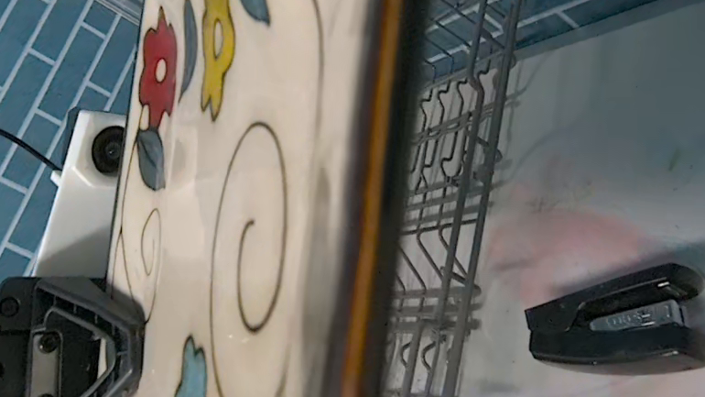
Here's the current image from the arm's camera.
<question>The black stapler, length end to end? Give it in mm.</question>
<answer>88 mm</answer>
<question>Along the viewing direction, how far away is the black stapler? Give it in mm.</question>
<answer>361 mm</answer>
